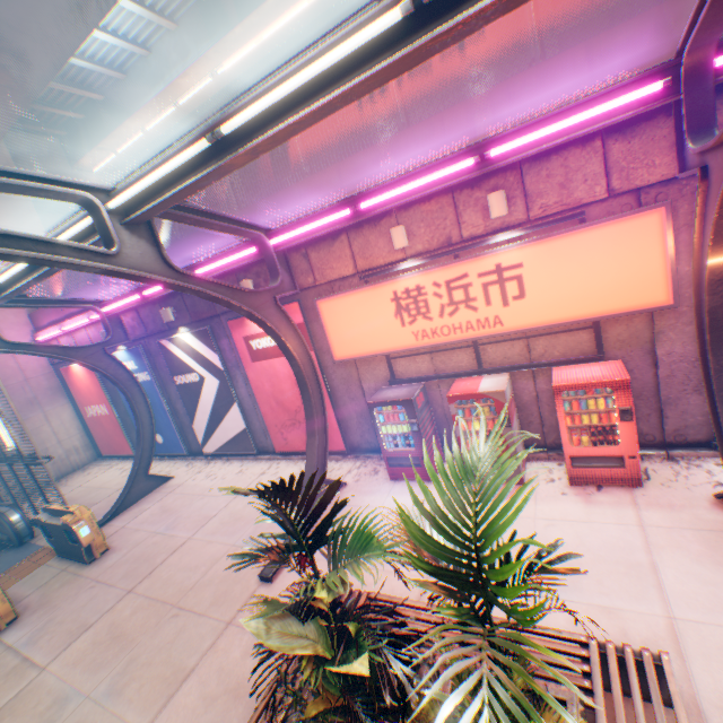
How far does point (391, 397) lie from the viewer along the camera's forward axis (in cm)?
802

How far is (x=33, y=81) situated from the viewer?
1213cm

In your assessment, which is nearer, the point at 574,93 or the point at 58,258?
the point at 58,258

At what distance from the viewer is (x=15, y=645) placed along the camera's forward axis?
6.88 m

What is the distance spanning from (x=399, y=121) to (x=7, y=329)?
1772cm

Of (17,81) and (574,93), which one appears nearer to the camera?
(574,93)

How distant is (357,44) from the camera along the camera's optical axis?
302 centimetres

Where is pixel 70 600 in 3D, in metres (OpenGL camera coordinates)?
(-6.20, -5.09, -7.71)

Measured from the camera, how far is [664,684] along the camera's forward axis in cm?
347

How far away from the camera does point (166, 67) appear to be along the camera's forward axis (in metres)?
14.1

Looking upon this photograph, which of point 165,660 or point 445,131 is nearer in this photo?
point 165,660

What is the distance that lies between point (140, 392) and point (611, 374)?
42.6ft

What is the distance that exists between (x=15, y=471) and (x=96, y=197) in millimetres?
10713

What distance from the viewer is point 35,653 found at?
6.54 metres

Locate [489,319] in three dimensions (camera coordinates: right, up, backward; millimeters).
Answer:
(2535, 838, -7148)

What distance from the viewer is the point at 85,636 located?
6594mm

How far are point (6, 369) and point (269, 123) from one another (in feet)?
58.3

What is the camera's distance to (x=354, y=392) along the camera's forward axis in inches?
375

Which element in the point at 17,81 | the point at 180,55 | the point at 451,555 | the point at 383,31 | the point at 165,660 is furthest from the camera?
the point at 180,55

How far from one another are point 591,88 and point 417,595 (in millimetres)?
8257

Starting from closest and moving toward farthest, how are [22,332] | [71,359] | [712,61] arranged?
1. [712,61]
2. [71,359]
3. [22,332]

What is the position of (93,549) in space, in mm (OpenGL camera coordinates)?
(-6610, -4634, -8906)

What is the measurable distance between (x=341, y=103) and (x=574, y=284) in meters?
4.97
